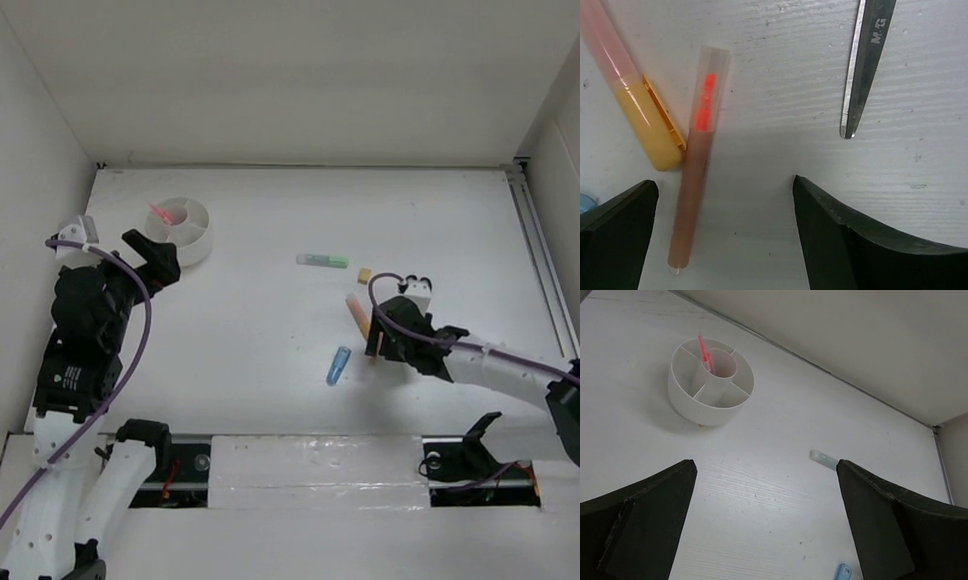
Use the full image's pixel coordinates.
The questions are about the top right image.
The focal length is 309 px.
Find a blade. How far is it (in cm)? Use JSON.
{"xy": [869, 43], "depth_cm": 12.9}
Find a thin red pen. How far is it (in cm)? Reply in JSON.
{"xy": [695, 158], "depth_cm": 15.0}
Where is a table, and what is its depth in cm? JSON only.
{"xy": [723, 184], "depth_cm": 15.5}
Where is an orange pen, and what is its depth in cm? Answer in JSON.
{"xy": [613, 65], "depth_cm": 14.7}
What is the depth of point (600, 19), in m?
0.146
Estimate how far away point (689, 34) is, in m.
0.142
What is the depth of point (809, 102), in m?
0.140
